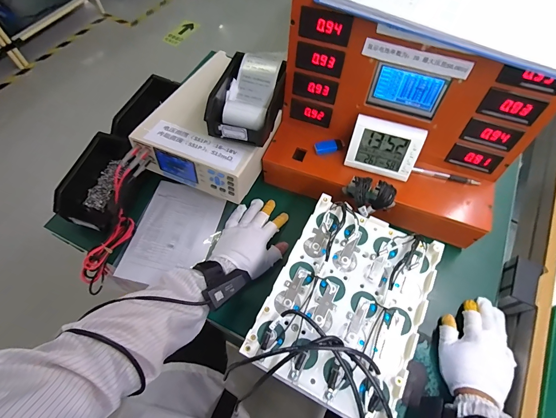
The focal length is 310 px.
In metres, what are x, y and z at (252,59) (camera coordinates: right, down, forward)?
(-0.047, -0.273, 0.578)

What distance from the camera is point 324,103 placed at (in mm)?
566

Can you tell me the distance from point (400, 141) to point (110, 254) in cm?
53.1

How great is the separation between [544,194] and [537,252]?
14.3 centimetres

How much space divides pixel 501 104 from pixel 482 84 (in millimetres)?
45

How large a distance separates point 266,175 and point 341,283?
300mm

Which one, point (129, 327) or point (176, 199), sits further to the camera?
point (176, 199)

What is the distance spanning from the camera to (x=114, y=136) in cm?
64.1

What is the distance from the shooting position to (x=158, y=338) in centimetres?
37.0

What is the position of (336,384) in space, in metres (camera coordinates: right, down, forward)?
(0.064, 0.192, 0.345)

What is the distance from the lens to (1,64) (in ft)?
5.697

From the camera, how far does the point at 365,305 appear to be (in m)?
0.387

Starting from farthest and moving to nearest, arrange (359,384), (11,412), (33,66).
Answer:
(33,66), (359,384), (11,412)

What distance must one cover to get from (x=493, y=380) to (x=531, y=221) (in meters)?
0.377

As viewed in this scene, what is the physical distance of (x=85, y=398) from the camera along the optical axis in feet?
0.923

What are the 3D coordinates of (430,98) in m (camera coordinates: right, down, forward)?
(0.240, -0.173, 0.495)

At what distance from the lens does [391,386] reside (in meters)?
0.343

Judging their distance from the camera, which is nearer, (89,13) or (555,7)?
(555,7)

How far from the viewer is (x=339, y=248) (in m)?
0.428

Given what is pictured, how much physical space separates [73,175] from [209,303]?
36.4 cm

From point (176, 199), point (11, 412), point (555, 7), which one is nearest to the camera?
point (11, 412)

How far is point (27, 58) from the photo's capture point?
6.028 ft
